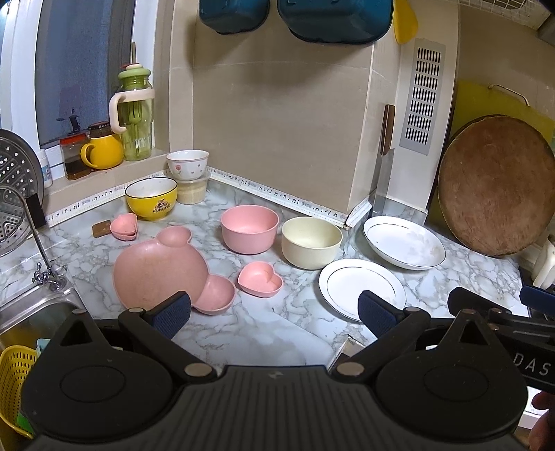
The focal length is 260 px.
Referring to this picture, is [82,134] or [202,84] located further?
[202,84]

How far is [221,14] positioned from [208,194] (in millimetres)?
479

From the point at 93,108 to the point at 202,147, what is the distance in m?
0.331

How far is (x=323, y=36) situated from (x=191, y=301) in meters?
0.489

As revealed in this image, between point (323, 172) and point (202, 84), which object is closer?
point (323, 172)

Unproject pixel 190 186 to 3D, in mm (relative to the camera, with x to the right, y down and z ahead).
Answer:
(-213, -114, 632)

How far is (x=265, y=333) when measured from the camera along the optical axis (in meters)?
0.342

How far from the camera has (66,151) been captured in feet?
1.434

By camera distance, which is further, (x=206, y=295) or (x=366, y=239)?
(x=366, y=239)

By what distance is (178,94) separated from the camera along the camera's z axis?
23.32 inches

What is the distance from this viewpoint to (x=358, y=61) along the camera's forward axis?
36.2 cm

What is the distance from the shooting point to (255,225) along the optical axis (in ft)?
1.815

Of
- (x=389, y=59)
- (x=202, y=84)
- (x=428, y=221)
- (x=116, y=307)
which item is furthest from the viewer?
(x=428, y=221)

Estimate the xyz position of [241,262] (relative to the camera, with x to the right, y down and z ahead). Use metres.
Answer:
(-0.061, 0.057, 0.473)

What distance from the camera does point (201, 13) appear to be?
40.6cm

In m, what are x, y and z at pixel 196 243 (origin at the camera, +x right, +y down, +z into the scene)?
(-0.159, 0.025, 0.512)

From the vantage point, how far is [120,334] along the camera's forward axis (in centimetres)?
8.1

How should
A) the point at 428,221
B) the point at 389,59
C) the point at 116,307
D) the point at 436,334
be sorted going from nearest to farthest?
the point at 436,334 → the point at 116,307 → the point at 389,59 → the point at 428,221

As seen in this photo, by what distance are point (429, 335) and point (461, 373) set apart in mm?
38

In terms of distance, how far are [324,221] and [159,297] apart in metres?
0.337

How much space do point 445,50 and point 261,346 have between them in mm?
735

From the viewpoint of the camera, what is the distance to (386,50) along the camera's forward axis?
0.392m

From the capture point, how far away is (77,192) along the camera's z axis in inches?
18.59
